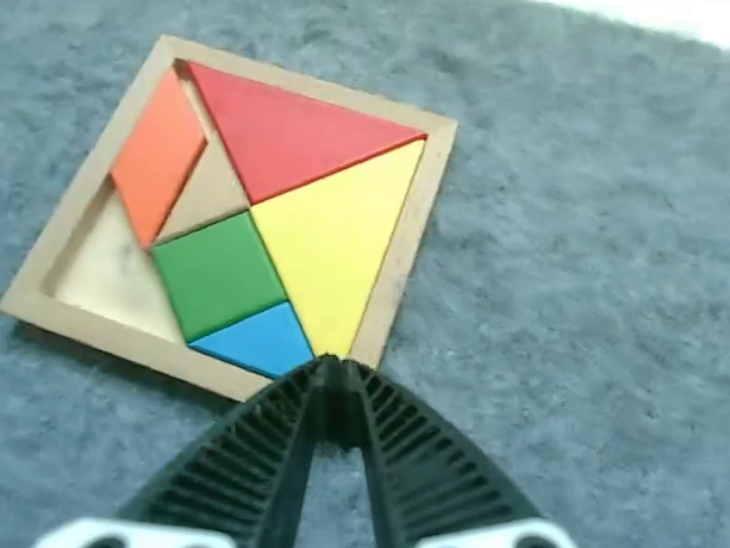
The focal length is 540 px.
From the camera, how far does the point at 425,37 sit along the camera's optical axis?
22.0 cm

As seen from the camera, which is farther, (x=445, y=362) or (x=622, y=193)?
(x=622, y=193)

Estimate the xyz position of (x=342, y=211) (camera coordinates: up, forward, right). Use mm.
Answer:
(21, 183, -8)

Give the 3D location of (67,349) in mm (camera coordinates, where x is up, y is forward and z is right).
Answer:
(-24, 176, -96)

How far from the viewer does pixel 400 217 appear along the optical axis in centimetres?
18.3

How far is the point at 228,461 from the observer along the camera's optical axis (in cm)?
9.1

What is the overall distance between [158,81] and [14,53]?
6.8cm

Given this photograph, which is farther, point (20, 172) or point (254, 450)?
point (20, 172)

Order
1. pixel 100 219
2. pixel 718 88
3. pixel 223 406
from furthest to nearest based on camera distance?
pixel 718 88
pixel 100 219
pixel 223 406

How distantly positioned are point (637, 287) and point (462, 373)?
0.220 feet

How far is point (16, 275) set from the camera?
0.18 metres

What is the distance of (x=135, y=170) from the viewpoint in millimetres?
190

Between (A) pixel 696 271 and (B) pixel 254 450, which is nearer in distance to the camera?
(B) pixel 254 450

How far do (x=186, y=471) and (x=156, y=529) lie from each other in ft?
0.04

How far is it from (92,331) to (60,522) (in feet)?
0.18

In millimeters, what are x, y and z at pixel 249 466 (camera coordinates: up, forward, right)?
(-32, 91, -19)

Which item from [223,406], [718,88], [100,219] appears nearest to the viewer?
[223,406]

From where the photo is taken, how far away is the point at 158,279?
0.597ft

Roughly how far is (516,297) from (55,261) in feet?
0.50

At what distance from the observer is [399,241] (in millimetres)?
180

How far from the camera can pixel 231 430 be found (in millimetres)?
99

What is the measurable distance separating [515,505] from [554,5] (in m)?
0.22

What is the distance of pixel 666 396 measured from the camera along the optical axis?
0.17m
